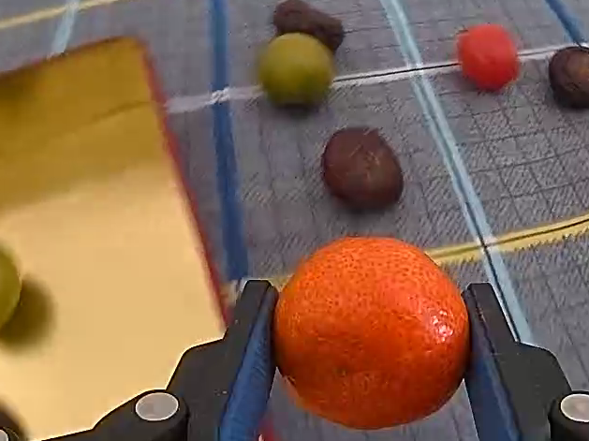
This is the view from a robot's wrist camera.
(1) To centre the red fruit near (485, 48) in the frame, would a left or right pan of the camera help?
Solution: right
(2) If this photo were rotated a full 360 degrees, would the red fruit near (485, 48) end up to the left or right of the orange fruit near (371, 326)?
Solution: right
